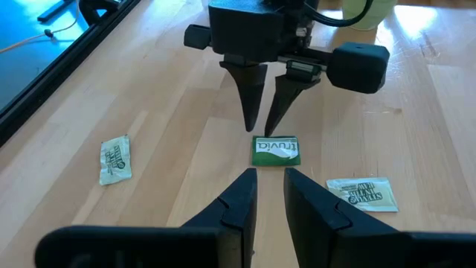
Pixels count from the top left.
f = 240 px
Roughly how long would you say the green packet at x=277, y=149 is?
A) 10.4 cm
B) 5.1 cm
Answer: B
I'm about to grab the white packet at x=116, y=172. How wide is it?
A) 3.4 cm
B) 5.7 cm
C) 2.0 cm
D) 9.5 cm
Answer: A
